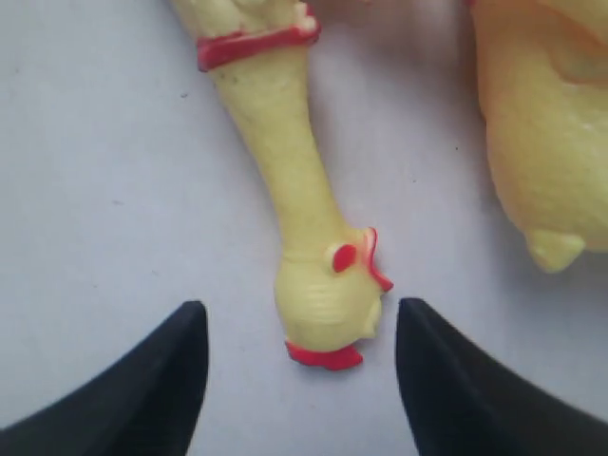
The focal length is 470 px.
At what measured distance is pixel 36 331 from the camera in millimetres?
242

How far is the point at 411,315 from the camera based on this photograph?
0.105 metres

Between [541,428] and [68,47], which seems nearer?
[541,428]

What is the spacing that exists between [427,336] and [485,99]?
0.448 feet

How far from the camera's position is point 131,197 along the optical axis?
235 millimetres

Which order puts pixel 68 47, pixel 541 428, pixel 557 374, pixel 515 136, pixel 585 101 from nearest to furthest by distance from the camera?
pixel 541 428
pixel 585 101
pixel 515 136
pixel 68 47
pixel 557 374

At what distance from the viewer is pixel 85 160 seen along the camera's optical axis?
23.2cm

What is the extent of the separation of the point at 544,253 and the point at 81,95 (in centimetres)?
22.0

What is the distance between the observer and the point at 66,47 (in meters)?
0.226

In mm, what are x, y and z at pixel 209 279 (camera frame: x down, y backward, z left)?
(37, -243, 48)

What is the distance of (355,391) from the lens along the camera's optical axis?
25.5cm

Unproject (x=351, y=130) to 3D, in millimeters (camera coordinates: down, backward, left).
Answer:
(-39, -236, -24)

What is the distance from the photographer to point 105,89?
0.749ft

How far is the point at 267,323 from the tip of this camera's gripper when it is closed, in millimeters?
132

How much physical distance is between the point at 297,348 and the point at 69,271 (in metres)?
0.121

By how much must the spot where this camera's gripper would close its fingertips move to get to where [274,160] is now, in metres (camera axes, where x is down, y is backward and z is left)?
(-0.051, -0.071, 0.011)

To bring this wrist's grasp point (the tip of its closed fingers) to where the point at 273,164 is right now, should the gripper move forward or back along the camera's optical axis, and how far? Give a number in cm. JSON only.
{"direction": "forward", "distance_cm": 7.3}

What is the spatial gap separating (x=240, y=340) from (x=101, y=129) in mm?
128

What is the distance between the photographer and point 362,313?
21.6 centimetres

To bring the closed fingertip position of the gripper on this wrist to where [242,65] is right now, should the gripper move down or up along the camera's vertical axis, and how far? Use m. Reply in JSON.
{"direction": "up", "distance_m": 0.084}

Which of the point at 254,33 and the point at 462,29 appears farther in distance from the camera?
the point at 462,29

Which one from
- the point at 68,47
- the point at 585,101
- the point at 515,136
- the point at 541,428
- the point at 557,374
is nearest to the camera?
the point at 541,428

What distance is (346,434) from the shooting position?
10.15 inches

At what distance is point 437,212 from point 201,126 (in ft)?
0.420

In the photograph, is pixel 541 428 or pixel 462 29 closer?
pixel 541 428

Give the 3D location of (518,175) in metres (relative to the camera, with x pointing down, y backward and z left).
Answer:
(-0.013, -0.188, -0.086)

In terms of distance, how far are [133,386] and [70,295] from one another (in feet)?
0.610
